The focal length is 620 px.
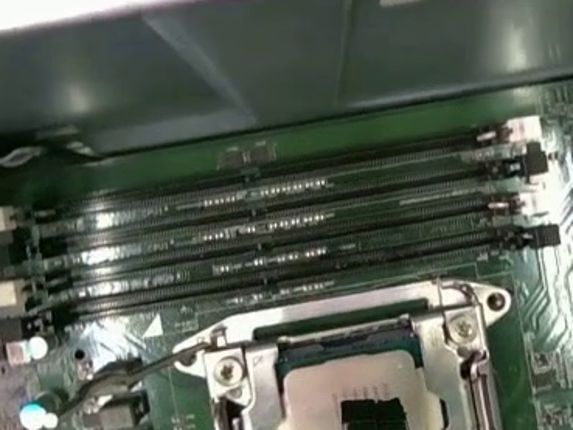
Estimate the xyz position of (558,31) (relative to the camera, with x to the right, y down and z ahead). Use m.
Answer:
(0.054, -0.036, 0.117)

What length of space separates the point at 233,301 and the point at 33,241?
0.194 feet

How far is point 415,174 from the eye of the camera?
182 mm

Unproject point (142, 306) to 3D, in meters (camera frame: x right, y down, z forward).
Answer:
(-0.043, 0.027, 0.189)

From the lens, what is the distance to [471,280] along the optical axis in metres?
0.18

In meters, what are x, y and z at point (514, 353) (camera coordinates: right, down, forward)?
(0.069, 0.042, 0.184)

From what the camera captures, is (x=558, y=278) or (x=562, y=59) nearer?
(x=562, y=59)

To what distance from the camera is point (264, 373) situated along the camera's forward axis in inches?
7.14

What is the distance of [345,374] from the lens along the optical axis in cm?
17.9

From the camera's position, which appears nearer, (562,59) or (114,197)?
(562,59)

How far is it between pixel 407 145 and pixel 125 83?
91 millimetres

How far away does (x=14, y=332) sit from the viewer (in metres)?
0.17

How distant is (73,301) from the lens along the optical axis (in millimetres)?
188

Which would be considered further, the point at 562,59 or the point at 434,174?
the point at 434,174

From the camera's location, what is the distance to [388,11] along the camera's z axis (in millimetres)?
86

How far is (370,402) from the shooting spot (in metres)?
0.17

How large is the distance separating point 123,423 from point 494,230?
0.400 feet

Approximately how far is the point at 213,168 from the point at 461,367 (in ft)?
0.31

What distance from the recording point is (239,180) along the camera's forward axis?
0.18 metres

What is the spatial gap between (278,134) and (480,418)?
0.338 feet

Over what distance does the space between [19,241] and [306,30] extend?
11.9 cm
